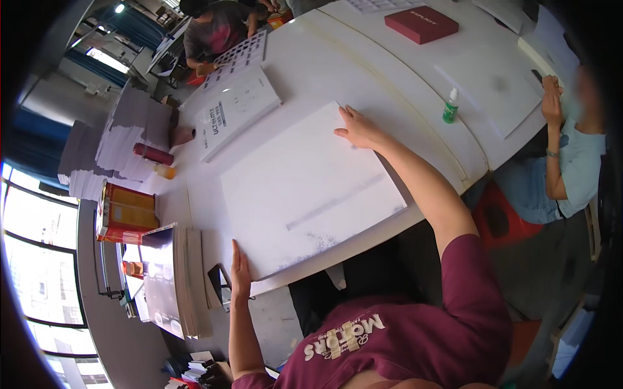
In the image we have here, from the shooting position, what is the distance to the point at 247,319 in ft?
1.389

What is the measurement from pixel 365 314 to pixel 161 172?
3.474ft

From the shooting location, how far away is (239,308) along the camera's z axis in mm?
420

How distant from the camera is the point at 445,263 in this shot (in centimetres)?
23.4

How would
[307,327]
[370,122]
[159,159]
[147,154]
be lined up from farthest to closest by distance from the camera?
1. [159,159]
2. [147,154]
3. [307,327]
4. [370,122]

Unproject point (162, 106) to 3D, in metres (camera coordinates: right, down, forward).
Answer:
(-0.960, -0.615, 0.937)

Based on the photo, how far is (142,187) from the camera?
3.400ft

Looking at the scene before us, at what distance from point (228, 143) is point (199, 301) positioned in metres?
0.626

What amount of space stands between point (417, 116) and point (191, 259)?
902 millimetres

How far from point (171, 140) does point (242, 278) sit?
1005mm

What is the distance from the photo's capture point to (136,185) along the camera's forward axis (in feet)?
3.385

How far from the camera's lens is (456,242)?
0.229 meters

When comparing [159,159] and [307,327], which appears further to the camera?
[159,159]

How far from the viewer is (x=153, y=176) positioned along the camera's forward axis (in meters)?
1.002

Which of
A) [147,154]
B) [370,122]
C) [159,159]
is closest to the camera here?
[370,122]

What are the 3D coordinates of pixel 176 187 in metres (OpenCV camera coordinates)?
(-0.653, -0.064, 0.831)

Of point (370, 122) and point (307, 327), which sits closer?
point (370, 122)

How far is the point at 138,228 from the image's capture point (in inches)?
27.84

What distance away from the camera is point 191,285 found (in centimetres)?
59.6

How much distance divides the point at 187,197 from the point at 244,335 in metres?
0.654

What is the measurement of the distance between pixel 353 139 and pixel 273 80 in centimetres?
57.2

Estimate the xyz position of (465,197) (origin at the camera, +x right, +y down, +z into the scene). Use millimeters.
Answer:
(829, -14, 825)
